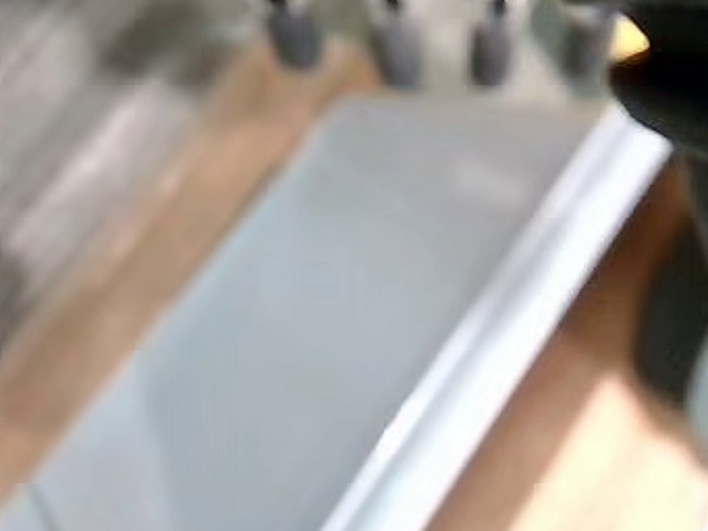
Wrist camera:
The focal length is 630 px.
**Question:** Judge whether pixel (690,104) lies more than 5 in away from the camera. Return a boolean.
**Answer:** False

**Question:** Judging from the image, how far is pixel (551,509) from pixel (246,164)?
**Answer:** It's about 351 mm.

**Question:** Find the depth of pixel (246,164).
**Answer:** It's 511 mm away.

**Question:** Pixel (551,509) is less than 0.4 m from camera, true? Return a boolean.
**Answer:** True

